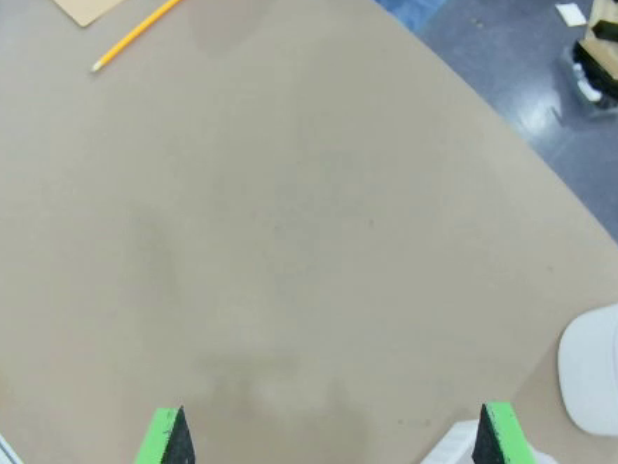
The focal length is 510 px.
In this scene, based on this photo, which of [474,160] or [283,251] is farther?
[474,160]

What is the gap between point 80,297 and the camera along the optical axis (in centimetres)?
42.2

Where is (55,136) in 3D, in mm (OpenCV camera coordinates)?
(-254, -99, 463)

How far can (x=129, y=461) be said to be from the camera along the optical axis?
38.7 centimetres

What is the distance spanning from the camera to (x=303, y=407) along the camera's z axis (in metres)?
0.421

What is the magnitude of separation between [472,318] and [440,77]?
269 millimetres

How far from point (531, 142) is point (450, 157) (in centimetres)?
128.3

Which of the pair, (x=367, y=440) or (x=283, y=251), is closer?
(x=367, y=440)

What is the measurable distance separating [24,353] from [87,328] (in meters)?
0.067

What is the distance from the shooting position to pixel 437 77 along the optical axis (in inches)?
21.38

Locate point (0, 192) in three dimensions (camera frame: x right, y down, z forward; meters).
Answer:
(-0.305, -0.044, 0.439)

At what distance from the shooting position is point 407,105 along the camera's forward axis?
52.5 centimetres

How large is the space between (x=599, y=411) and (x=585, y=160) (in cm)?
149.3

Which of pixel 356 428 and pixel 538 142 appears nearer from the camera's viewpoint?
pixel 356 428

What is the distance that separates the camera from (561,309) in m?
0.481

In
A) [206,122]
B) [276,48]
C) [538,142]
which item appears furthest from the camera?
[538,142]

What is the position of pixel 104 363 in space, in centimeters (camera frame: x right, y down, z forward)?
(-17.9, 11.1, 40.9)

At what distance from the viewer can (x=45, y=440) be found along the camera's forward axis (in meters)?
0.380

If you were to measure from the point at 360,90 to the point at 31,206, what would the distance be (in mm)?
351

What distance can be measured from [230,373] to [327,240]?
0.148 meters

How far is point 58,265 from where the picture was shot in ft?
1.403

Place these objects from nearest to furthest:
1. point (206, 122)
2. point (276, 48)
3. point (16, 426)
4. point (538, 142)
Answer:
point (16, 426) < point (206, 122) < point (276, 48) < point (538, 142)

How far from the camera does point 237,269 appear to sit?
0.449m
